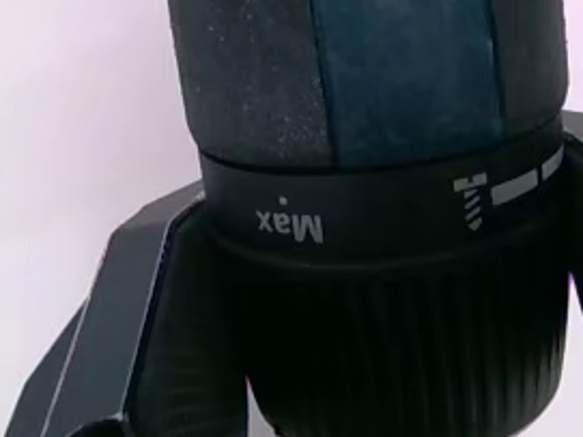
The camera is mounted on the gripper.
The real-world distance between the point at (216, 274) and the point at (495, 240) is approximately 1.1 in.
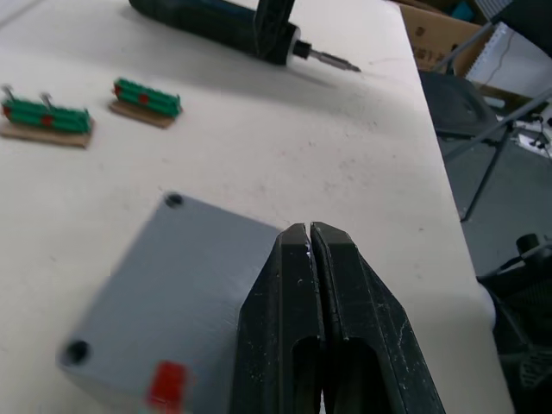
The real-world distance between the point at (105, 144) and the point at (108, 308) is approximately 6.0 in.
